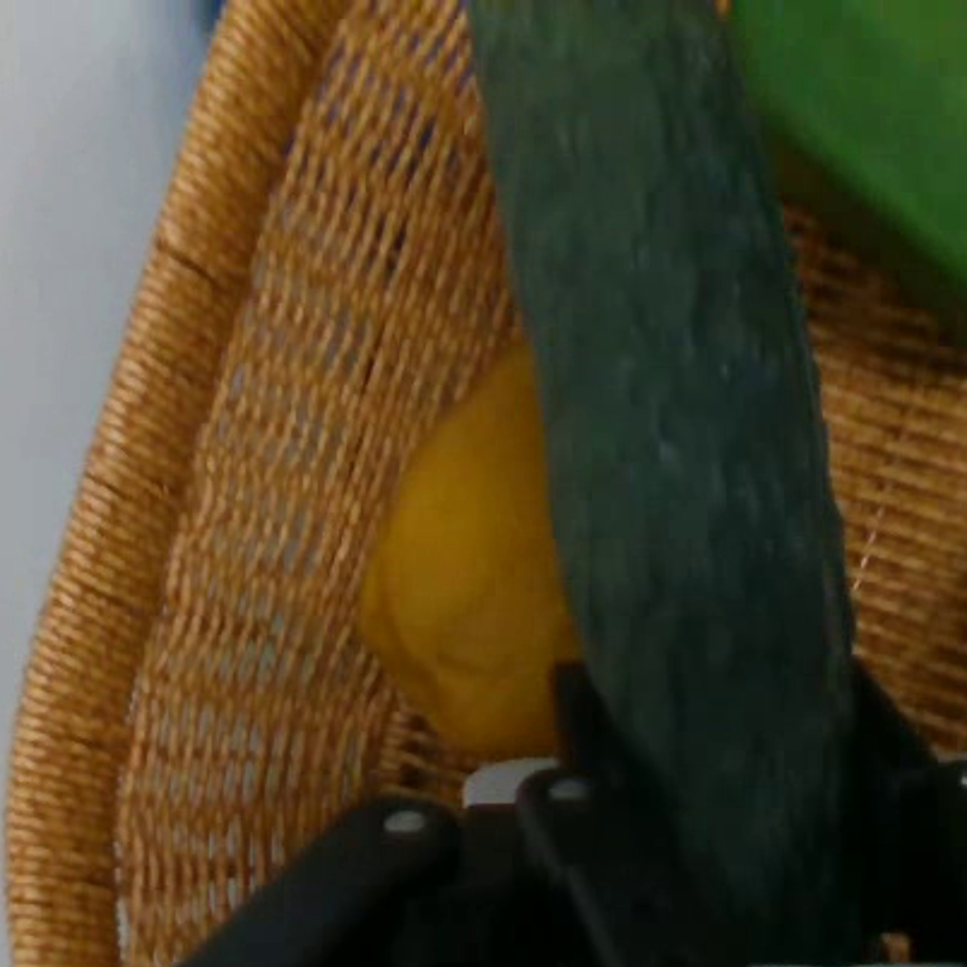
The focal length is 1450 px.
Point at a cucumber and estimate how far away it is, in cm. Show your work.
Location: (650, 251)
Edge pixels: (551, 499), (826, 451)
Span in the image = sqrt((826 - 551)^2 + (499 - 451)^2) = 279 px
True span: about 3.2 cm
Depth = focal length * true span / span in the image = 1450 * 3.2 / 279 = 16.6 cm
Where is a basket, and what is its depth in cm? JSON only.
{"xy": [323, 301], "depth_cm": 29.9}
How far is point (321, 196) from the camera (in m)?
0.296
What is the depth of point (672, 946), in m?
0.114
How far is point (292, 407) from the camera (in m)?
0.300
